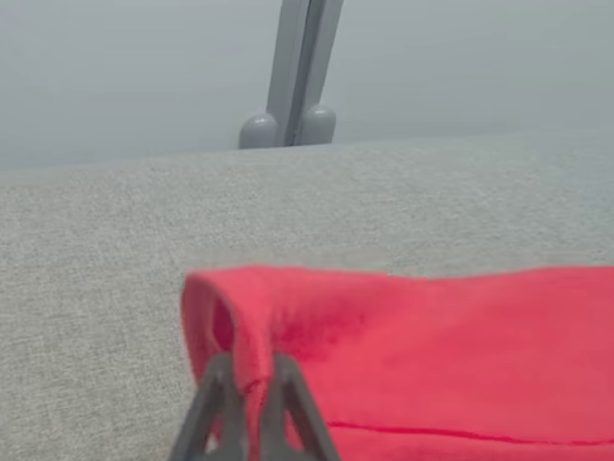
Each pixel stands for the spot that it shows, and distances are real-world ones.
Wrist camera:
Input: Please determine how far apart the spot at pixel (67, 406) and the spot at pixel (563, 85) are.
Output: 78.0 cm
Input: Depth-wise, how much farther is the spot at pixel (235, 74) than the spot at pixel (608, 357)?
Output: 44.8 cm
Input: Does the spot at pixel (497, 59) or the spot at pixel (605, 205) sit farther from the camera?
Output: the spot at pixel (497, 59)
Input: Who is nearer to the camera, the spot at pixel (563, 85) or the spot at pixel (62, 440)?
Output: the spot at pixel (62, 440)
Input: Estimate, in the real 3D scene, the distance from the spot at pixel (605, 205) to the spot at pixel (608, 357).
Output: 19.7 cm
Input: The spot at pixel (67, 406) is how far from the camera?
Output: 18.6 cm
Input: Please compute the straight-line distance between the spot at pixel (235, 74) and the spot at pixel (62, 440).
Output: 50.0 cm
